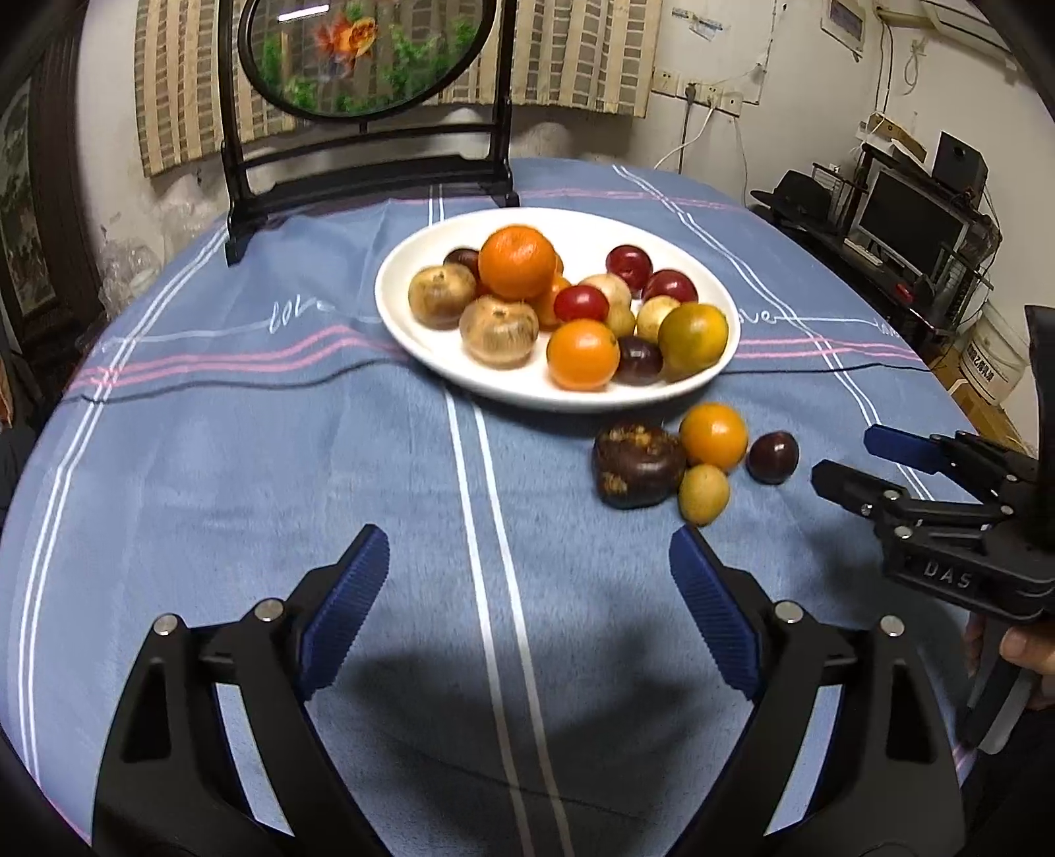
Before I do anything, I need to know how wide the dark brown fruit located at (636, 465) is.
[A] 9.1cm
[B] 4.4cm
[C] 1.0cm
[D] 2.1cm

B

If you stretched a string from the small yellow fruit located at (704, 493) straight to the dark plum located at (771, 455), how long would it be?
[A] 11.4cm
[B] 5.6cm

B

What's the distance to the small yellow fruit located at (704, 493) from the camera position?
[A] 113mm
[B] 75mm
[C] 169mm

C

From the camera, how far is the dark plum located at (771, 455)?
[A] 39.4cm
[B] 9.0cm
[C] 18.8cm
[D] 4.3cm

C

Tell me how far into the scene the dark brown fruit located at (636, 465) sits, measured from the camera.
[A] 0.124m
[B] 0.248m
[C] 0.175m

C

